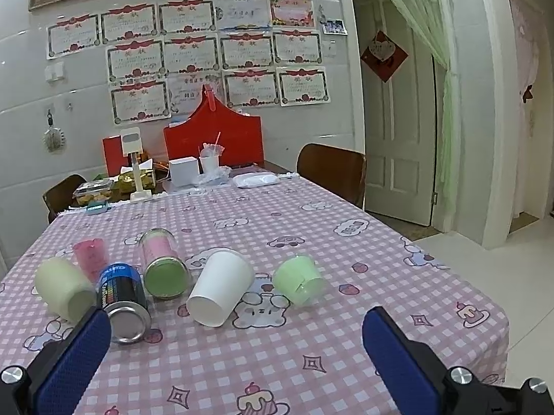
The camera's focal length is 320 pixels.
Printed on a clear overhead transparency and flipped over, which side of the pink cup at [90, 253] would the light green cup at [297, 279] show up on, right or left? Answer: left
If a person described the pink cup at [90, 253] as being to the left of the white cup at [226, 276] here, did they make an error? Answer: no
